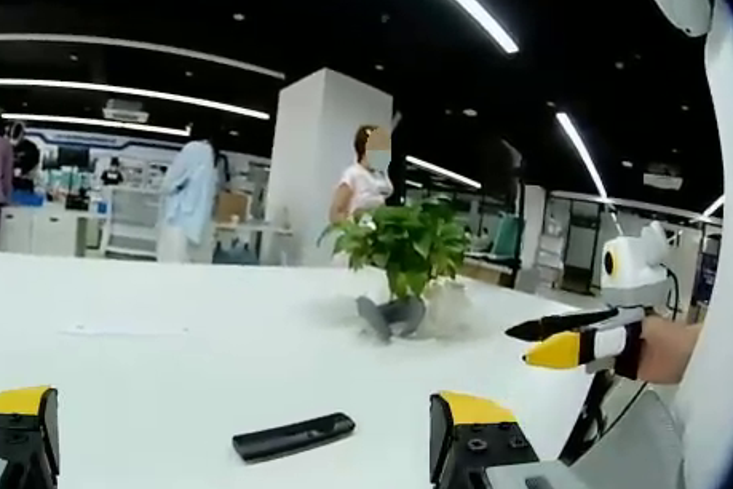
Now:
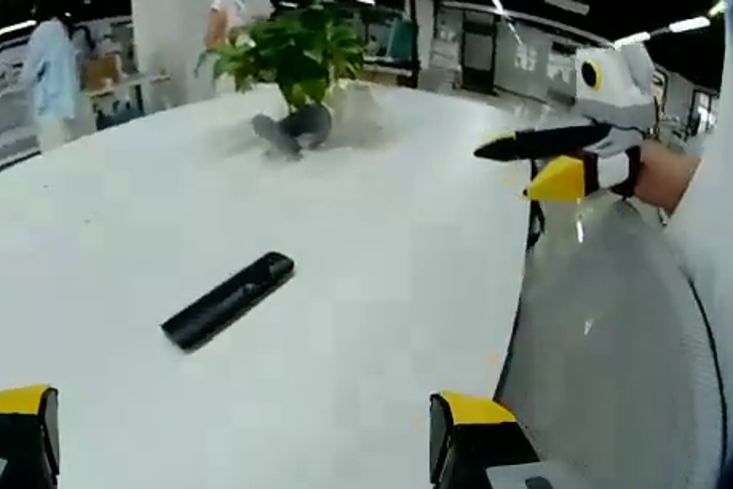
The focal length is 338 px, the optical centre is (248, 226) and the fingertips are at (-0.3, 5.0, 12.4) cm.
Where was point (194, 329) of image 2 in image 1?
[258, 448]
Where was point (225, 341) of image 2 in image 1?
[282, 467]
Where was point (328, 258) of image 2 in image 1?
[388, 429]
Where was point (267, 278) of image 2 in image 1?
[330, 431]
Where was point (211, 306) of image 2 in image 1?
[278, 436]
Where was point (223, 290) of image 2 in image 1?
[291, 429]
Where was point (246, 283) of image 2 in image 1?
[312, 430]
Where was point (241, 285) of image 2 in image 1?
[308, 430]
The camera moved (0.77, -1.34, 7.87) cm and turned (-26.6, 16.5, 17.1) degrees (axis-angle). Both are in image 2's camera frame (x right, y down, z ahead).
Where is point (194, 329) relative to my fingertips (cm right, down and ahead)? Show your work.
Match in image 1: (258, 448)
Lens distortion: too large to triangulate
Depth ≈ 28.5 cm
Right of the camera ≈ -4.8 cm
Down from the camera ≈ 9.1 cm
From the fingertips = (right, down, depth) - fingertips = (-4.8, 9.1, 28.5) - (-0.3, 5.0, 12.4) = (-4.5, 4.1, 16.1) cm
Between the fingers? no
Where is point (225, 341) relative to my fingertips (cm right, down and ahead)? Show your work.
Match in image 1: (282, 467)
Lens distortion: too large to triangulate
Depth ≈ 28.8 cm
Right of the camera ≈ -2.0 cm
Down from the camera ≈ 10.1 cm
From the fingertips = (right, down, depth) - fingertips = (-2.0, 10.1, 28.8) - (-0.3, 5.0, 12.4) = (-1.7, 5.1, 16.4) cm
Between the fingers? no
